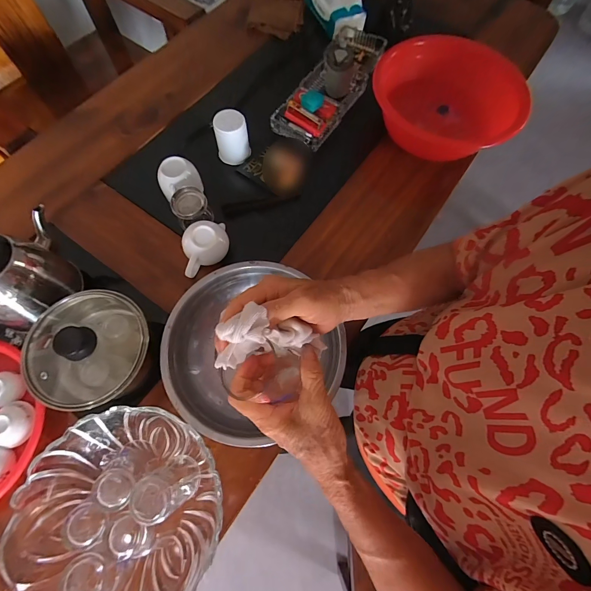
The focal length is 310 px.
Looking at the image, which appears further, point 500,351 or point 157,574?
point 157,574

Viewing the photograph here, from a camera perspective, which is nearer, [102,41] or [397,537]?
[397,537]

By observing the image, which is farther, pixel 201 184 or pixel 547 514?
pixel 201 184

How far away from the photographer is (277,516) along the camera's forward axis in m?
1.040

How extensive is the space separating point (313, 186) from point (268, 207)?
10.4 cm

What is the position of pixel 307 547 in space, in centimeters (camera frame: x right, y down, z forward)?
(3.8, 81.7, 100.8)

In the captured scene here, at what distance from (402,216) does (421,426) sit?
0.415m

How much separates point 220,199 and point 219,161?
4.68 inches

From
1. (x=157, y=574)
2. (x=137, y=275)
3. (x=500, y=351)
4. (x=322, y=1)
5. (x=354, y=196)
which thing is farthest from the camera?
(x=322, y=1)

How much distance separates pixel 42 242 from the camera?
47.1 centimetres

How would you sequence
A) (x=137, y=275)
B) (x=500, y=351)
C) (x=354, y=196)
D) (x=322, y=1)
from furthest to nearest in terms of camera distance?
(x=322, y=1) > (x=354, y=196) > (x=137, y=275) > (x=500, y=351)

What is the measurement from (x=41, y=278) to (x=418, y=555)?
58.4 centimetres

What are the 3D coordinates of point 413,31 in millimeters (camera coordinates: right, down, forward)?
(314, -703, 828)

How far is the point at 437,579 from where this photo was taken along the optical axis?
254 millimetres

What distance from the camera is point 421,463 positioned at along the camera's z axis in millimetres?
315

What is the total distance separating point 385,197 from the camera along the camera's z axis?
62.9 cm

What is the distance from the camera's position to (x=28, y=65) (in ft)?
3.397

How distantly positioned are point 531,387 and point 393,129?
1.818 feet

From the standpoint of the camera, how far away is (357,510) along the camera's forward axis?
25.4cm

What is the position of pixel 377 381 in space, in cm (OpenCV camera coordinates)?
(11.0, 11.5, 41.6)

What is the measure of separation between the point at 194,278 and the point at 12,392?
12.43 inches

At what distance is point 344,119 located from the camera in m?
0.684

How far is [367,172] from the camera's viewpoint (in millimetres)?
643
